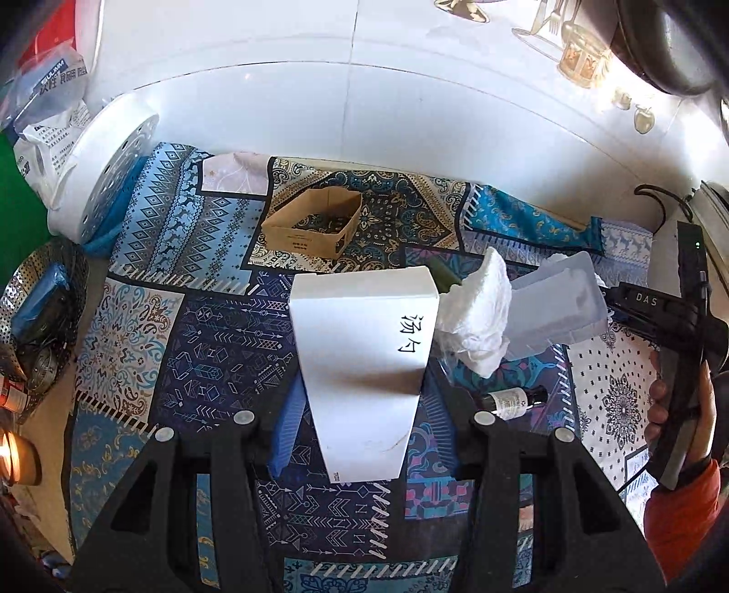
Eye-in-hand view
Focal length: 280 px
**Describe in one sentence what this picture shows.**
A black two-jawed gripper holds a white box with black writing above a patchwork-patterned cloth scattered with small items, while a hand at the right grips another black device.

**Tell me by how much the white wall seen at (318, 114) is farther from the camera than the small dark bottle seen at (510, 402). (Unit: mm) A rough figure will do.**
64 mm

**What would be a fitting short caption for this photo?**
Gripper holding a box over patterned cloth

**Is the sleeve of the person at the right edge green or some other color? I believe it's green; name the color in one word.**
Orange

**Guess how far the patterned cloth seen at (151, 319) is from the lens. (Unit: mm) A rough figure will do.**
216 mm

